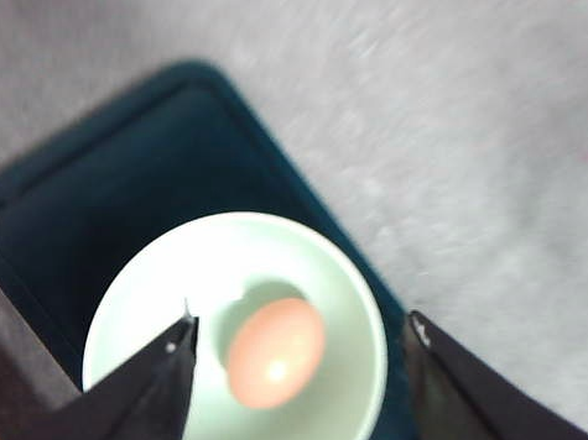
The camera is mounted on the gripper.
Estimate the egg at (274,356)'s real width, not how big it looks in the image.
Answer: 62 millimeters
Please tell me the depth of the egg at (274,356) as seen from the camera.
Answer: 304 millimeters
